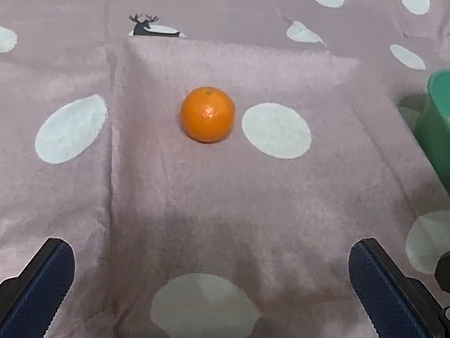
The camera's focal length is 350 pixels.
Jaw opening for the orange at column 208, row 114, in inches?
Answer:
about 1.8 inches
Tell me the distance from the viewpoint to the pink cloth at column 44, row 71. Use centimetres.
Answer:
about 31.5 centimetres
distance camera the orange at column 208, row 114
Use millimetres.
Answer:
about 276 millimetres
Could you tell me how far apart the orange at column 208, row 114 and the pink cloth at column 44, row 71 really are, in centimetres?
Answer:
about 17.5 centimetres
